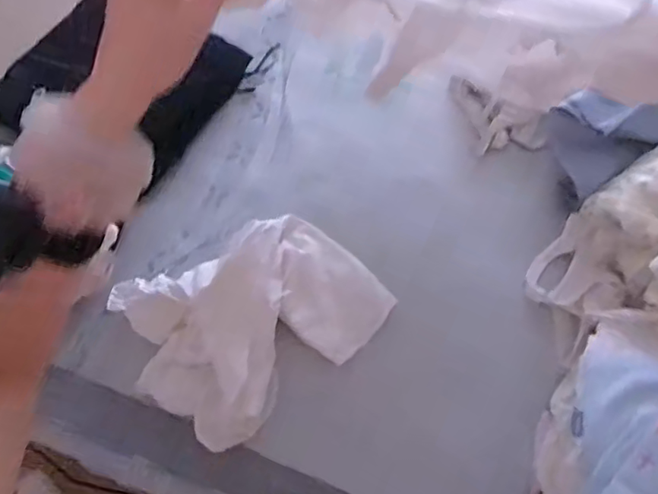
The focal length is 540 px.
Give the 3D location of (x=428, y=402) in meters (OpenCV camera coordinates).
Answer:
(0.147, 0.230, 0.804)

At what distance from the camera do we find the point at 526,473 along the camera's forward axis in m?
0.704

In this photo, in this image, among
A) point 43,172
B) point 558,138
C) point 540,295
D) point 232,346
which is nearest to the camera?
point 43,172

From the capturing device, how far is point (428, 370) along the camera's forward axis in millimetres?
815

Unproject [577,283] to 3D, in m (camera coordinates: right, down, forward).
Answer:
(0.348, 0.050, 0.759)

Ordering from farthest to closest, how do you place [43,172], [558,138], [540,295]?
[558,138] > [540,295] > [43,172]

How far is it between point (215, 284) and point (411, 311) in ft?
1.032

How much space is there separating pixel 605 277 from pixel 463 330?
20.6cm

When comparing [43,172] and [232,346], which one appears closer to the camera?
[43,172]

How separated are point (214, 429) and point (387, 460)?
0.907ft

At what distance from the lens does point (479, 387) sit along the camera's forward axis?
2.553 feet

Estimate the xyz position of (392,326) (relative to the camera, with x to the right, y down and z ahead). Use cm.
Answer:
(9.9, 12.4, 84.6)

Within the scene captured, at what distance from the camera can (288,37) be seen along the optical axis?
95.6cm

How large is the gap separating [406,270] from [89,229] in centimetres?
54.4

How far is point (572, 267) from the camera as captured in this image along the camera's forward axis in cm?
77.3

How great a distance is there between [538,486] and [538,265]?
292mm

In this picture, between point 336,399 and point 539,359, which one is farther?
point 336,399

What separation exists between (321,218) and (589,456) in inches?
18.93

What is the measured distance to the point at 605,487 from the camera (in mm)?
578

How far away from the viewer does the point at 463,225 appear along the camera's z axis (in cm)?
82.3

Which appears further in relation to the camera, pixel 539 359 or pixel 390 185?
pixel 390 185

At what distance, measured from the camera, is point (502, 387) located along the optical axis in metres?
0.760

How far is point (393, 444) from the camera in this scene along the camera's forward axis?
80.7 cm
